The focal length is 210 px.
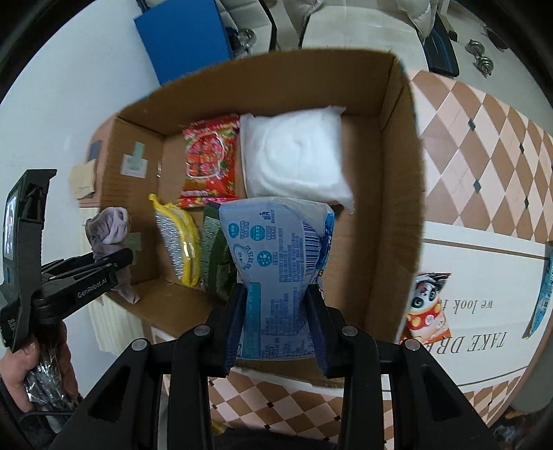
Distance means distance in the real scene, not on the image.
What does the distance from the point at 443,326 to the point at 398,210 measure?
0.156 metres

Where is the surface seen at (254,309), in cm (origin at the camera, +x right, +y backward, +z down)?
(-1.1, -10.6, 3.9)

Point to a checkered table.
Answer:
(484, 138)

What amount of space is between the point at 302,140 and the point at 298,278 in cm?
12.6

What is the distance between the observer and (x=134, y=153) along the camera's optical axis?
252mm

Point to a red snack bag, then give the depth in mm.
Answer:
(211,156), 235 mm

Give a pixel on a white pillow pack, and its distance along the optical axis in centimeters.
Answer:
(294,159), 17.8 centimeters

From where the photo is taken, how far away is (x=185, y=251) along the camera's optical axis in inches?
10.03

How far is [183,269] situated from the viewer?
0.259m

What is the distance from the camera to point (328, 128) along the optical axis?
0.171m

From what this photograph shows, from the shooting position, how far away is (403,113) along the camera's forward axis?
0.395 feet

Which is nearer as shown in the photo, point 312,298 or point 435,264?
point 312,298

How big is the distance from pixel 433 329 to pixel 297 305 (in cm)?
18.4

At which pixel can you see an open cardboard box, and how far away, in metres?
(397, 180), 0.153 metres

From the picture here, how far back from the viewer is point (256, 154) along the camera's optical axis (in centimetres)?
19.2

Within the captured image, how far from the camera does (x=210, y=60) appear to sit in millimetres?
508

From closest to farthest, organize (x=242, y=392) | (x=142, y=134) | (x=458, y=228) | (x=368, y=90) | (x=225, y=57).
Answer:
(x=368, y=90)
(x=458, y=228)
(x=142, y=134)
(x=242, y=392)
(x=225, y=57)

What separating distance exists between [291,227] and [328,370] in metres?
0.072

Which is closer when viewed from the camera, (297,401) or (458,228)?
(458,228)

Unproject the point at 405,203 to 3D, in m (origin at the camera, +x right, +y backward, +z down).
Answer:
(0.097, -0.136, -0.024)

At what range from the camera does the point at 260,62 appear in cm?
13.9

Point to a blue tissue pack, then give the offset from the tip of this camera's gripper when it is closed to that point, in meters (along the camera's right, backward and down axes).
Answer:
[277, 249], offset (-0.001, 0.022, -0.029)
